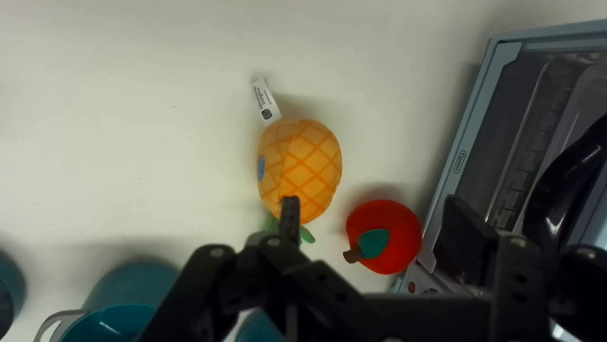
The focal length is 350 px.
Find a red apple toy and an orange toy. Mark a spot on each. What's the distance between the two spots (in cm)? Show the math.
Red apple toy: at (381, 234), depth ≈ 32.8 cm
Orange toy: at (303, 161), depth ≈ 26.0 cm
Offset across the image ≈ 9.9 cm
Depth offset = 32.8 - 26.0 = 6.8 cm
Distance = √(offset across the image² + depth offset²) = √(9.9² + 6.8²) = 12.0 cm
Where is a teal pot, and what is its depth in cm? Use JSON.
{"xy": [131, 287], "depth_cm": 31.8}
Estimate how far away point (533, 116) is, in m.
0.331
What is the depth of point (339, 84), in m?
0.358
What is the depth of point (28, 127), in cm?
30.6
